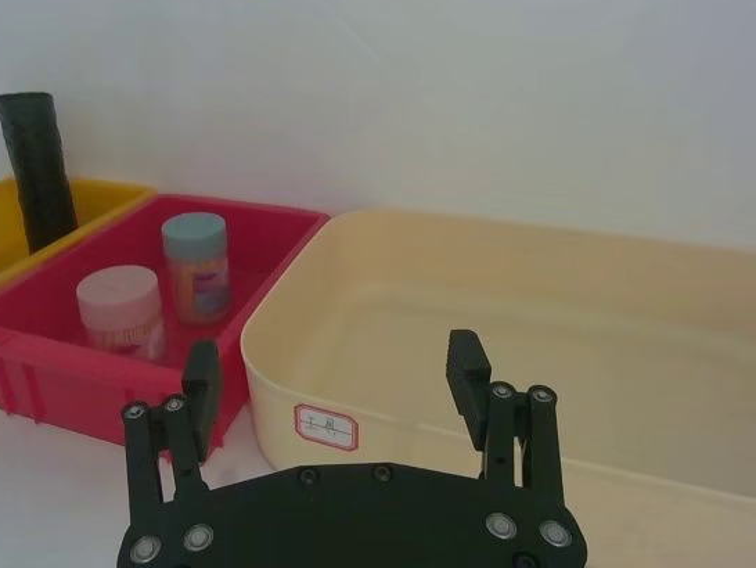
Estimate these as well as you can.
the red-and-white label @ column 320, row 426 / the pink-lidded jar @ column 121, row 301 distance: 145 mm.
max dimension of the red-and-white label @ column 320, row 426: 31 mm.
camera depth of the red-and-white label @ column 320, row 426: 259 mm.
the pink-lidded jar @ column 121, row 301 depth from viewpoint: 325 mm.
